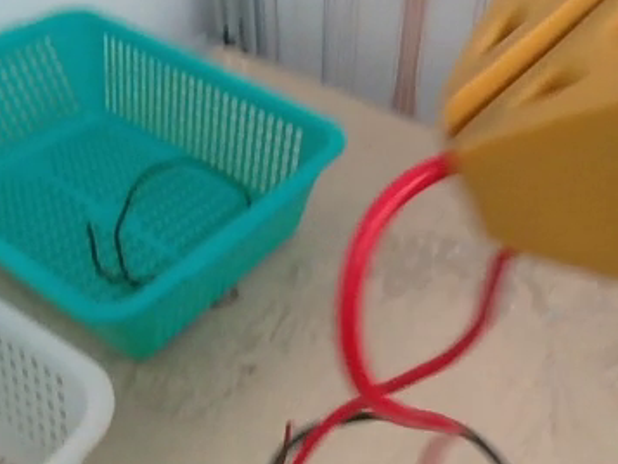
Camera distance of the point at (563, 433)?
47.8 centimeters
Quick check: how far is the point at (447, 232) from the point at (156, 123)?
31.4 centimeters
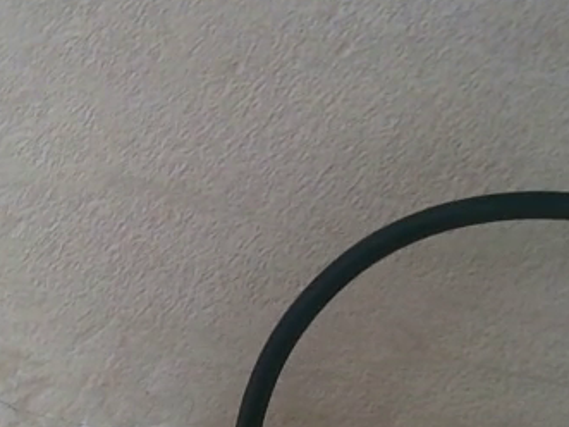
Camera distance of the point at (207, 145)?
9.6 centimeters
Quick check: how far is the point at (258, 90) from the point at (275, 7)?
1.1 centimeters
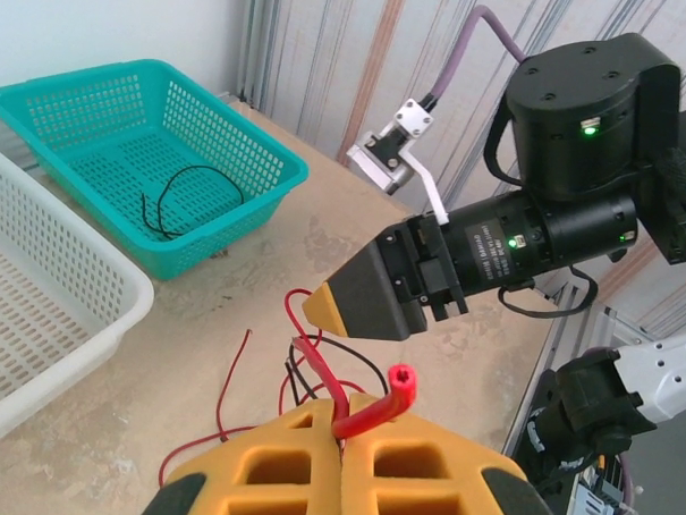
Camera distance of the point at (44, 348)?
44.8 centimeters
Quick check: how far is the point at (329, 98) from the point at (416, 183)?
23.3 centimeters
